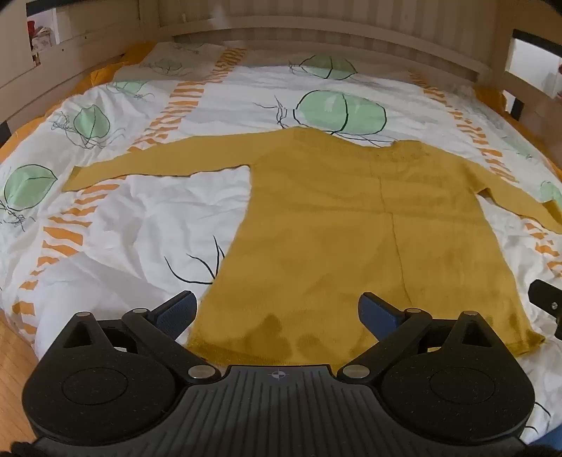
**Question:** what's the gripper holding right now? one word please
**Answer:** nothing

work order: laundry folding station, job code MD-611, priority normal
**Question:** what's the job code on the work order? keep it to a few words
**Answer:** MD-611

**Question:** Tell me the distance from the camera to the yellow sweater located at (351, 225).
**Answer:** As far as I can tell, the yellow sweater located at (351, 225) is 12.4 in from the camera.

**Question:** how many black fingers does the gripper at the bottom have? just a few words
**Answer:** two fingers

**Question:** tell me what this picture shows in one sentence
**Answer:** a mustard-yellow long-sleeved top is spread out on a white sheet with green leaves and orange stripes, with a black gripper in front of it.

